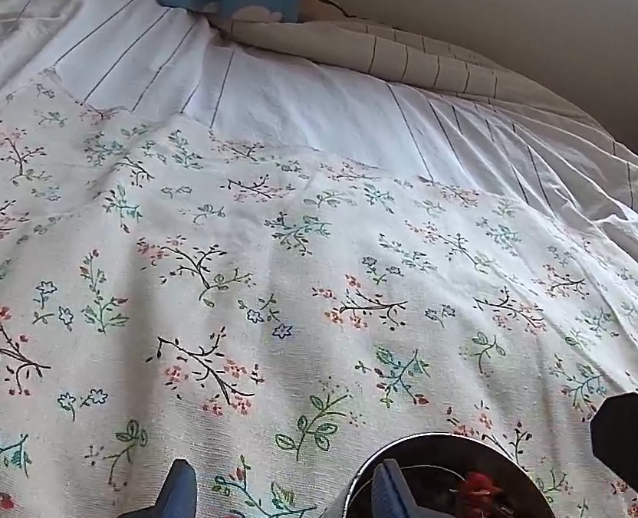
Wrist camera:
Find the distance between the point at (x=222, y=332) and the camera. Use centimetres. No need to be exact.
23 centimetres.
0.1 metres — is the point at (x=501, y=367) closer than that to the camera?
No.
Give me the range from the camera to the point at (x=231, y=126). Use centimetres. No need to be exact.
49 centimetres.
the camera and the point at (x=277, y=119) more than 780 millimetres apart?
No.
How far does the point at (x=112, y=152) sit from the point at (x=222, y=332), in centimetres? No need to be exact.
24 centimetres.
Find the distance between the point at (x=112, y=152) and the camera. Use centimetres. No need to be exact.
38 centimetres.
